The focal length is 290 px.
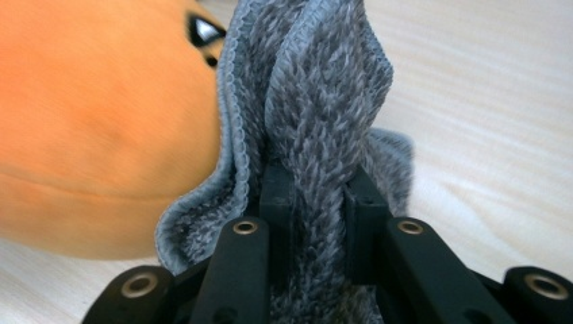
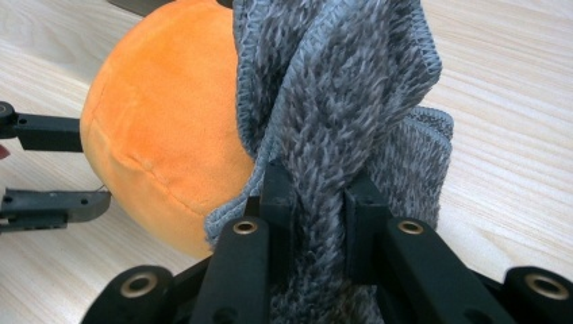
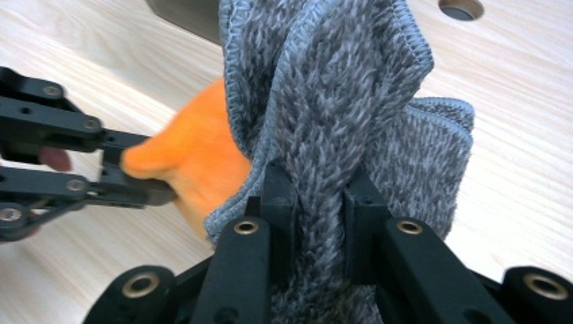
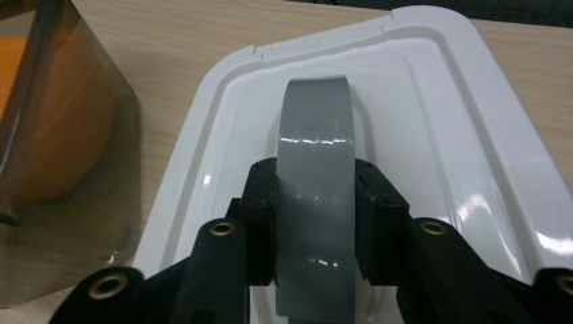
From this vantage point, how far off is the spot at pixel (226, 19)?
It's about 0.372m away.
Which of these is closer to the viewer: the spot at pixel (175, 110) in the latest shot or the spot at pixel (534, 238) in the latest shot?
The spot at pixel (534, 238) in the latest shot is nearer the lens.
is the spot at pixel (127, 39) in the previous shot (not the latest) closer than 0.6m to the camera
Yes
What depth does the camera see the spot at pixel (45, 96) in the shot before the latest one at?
0.134m from the camera.
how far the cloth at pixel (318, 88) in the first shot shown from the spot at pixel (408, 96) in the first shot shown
~0.146m
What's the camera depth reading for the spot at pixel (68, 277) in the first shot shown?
Roughly 0.153m from the viewpoint.
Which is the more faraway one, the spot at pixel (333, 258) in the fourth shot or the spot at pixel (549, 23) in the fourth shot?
My answer is the spot at pixel (549, 23) in the fourth shot.
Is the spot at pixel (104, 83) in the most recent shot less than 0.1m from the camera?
No
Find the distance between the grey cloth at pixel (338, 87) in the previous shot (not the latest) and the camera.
The camera is 0.076m from the grey cloth at pixel (338, 87) in the previous shot (not the latest).
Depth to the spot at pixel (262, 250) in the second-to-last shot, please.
It's roughly 0.061m from the lens.
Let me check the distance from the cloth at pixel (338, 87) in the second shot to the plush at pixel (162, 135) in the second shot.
About 0.082m apart.
